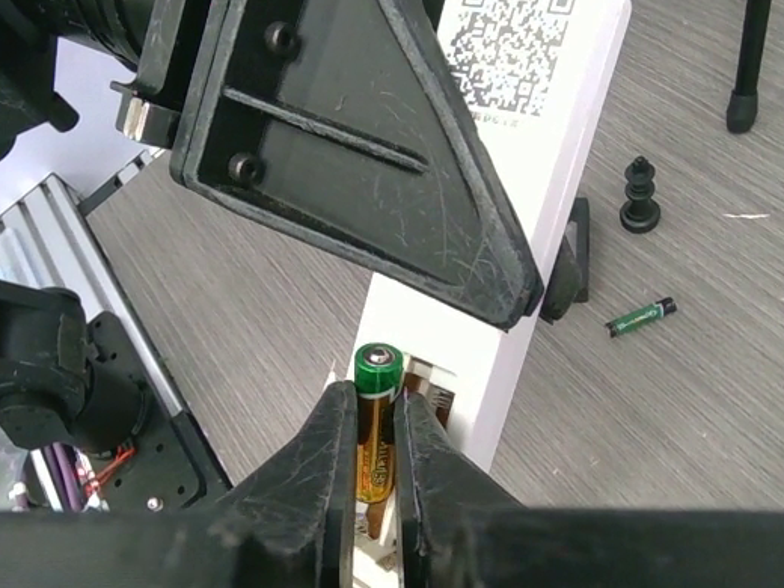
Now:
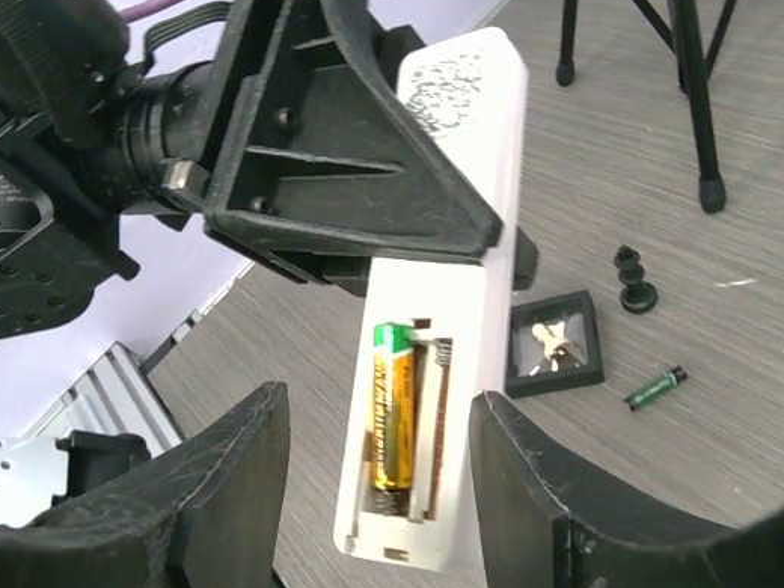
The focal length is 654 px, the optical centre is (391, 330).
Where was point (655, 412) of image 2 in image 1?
[635, 342]
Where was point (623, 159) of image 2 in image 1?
[649, 52]
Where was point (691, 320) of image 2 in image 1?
[691, 249]
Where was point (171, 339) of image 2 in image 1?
[115, 180]
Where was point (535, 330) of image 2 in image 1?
hidden
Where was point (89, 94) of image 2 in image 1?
moved
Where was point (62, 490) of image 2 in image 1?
out of view
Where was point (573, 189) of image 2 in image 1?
hidden
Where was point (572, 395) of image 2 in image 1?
hidden
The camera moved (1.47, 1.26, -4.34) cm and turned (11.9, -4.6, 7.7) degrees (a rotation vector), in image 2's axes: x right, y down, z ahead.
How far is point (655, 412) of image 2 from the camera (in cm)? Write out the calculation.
Match in image 1: (635, 342)
Lens distortion: small
Without the rotation = (635, 342) rotated by (-11.9, 4.6, -7.7) degrees = (711, 444)
Shift in x = 711 - 655 = 56 px
Pixels from centre = 711 - 391 = 320 px
Depth = (focal length * move right - pixels from centre * move ahead) / shift = (654 * 1.47 - 320 * (-4.34)) / 56 = (961.38 - (-1388.8)) / 56 = 2350.18 / 56 = 42.0 cm
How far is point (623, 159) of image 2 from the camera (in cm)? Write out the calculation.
Match in image 1: (649, 52)
Lens distortion: small
Without the rotation = (649, 52) rotated by (-11.9, 4.6, -7.7) degrees = (662, 161)
Shift in x = 662 - 623 = 39 px
Pixels from centre = 662 - 391 = 271 px
Depth = (focal length * move right - pixels from centre * move ahead) / shift = (654 * 1.47 - 271 * (-4.34)) / 39 = (961.38 - (-1176.14)) / 39 = 2137.52 / 39 = 54.8 cm
